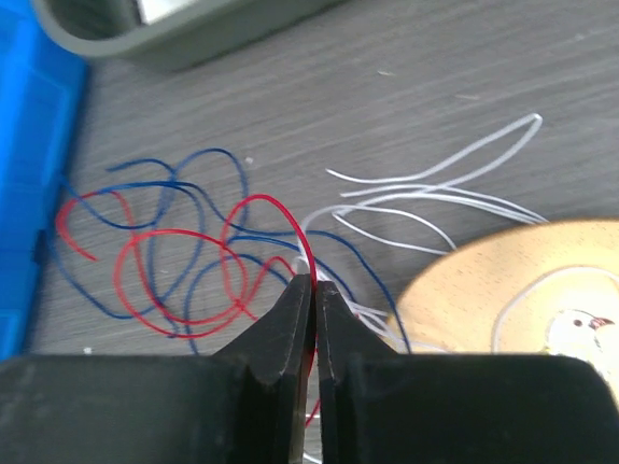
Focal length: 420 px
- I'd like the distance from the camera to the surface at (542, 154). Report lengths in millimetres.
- 209 mm.
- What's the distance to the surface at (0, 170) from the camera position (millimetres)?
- 256 mm.
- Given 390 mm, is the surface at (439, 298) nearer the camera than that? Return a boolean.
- True
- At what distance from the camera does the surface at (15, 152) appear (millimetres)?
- 260 mm.
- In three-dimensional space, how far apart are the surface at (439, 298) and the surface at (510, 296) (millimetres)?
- 33 mm.
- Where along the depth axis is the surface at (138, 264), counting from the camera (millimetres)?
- 282 mm.
